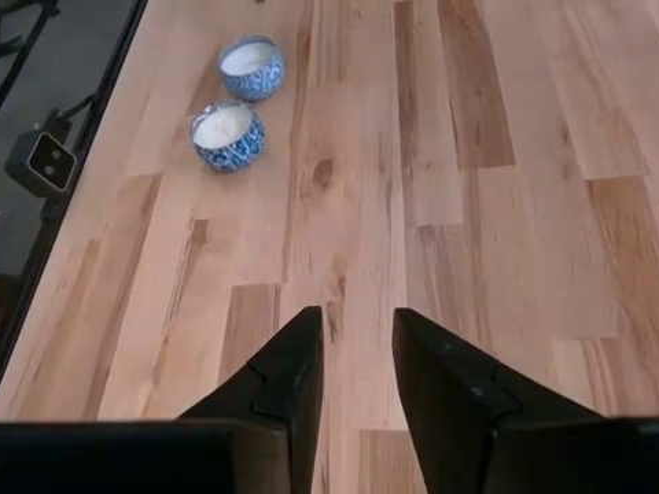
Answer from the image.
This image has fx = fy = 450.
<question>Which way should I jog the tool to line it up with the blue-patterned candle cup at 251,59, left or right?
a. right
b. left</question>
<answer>b</answer>
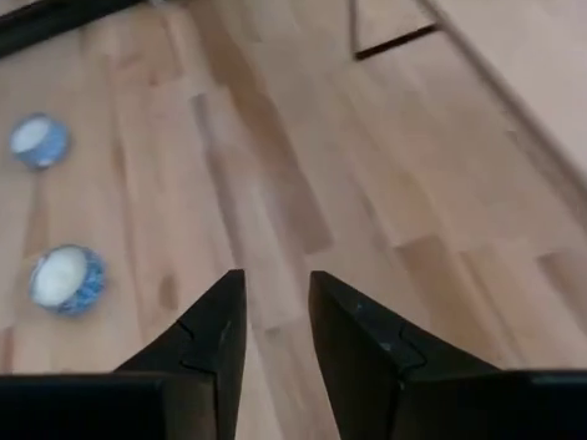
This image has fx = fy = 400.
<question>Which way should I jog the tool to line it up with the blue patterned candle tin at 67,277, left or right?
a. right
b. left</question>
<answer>b</answer>
